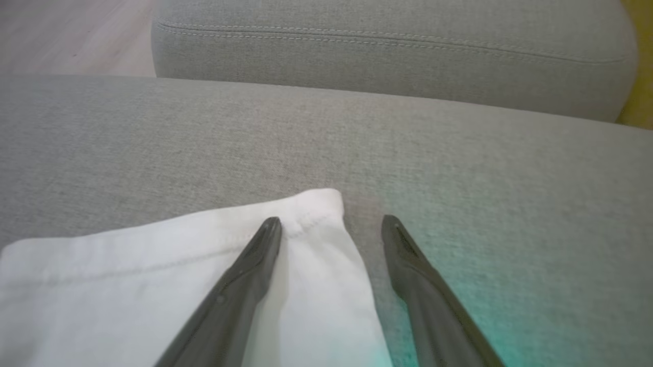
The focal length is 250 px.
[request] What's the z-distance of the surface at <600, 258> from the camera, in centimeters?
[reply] The surface at <600, 258> sits about 9.3 centimeters away.
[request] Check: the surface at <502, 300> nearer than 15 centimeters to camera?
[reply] Yes
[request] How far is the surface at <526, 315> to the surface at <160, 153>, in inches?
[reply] My estimate is 6.6 inches.
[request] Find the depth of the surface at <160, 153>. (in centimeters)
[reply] 12.3 centimeters, roughly.
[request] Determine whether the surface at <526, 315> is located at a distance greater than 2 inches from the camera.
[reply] Yes
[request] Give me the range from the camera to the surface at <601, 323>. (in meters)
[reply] Roughly 0.082 meters.
